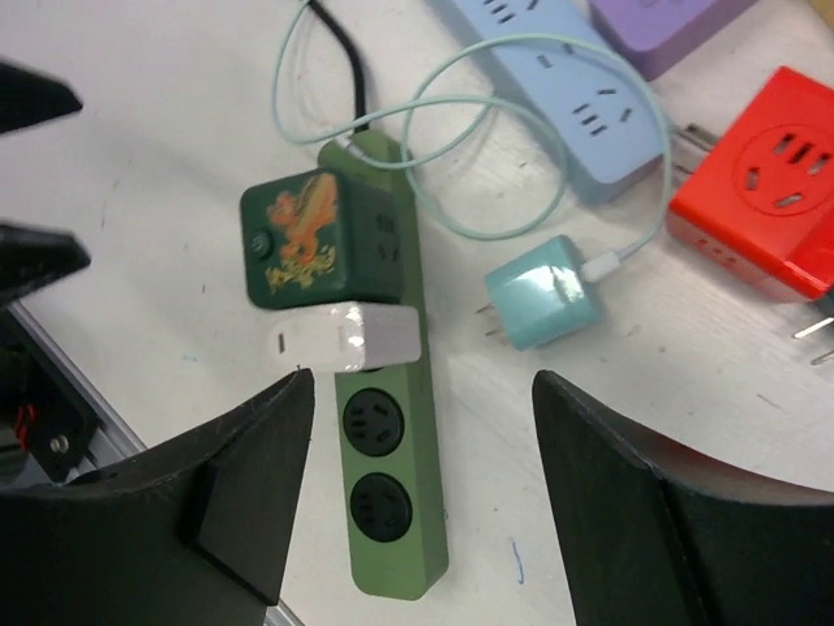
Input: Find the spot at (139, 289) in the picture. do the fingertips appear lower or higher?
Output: Lower
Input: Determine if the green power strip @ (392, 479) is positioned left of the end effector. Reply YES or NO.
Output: YES
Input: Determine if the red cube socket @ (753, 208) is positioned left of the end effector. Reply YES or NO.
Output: NO
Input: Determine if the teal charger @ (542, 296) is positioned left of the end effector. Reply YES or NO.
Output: NO
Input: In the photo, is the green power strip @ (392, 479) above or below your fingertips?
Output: Below
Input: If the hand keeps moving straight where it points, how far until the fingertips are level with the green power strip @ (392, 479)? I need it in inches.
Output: Approximately 1.0 in
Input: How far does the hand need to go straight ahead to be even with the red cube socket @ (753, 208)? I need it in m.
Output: Approximately 0.060 m
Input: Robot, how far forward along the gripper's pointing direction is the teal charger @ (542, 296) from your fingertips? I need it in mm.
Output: Approximately 76 mm
